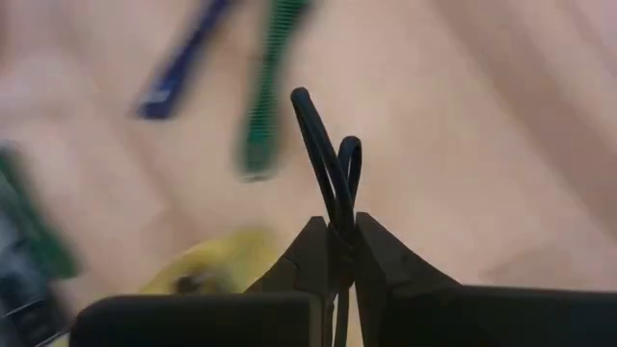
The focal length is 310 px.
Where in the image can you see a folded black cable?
(327, 159)

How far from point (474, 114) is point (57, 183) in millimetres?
381

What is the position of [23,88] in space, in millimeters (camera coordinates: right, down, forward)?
(-282, -88, 310)

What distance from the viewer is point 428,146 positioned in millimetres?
198

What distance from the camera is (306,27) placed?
21.0 centimetres

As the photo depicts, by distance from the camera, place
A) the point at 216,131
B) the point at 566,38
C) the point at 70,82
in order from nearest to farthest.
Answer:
the point at 566,38, the point at 216,131, the point at 70,82

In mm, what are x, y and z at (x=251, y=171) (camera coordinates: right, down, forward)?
(-38, -3, 222)

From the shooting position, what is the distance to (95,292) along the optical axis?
0.33 metres

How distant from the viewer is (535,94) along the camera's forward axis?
175mm

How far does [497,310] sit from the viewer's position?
36 mm

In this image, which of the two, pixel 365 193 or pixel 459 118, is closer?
pixel 459 118

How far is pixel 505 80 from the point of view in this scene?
0.18 meters

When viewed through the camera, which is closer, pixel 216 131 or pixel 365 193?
pixel 365 193

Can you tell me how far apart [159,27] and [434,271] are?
268mm

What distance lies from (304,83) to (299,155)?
0.166 ft

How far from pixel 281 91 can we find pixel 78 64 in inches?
7.97

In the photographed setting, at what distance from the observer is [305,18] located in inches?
8.01

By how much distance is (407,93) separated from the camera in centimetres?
19.7
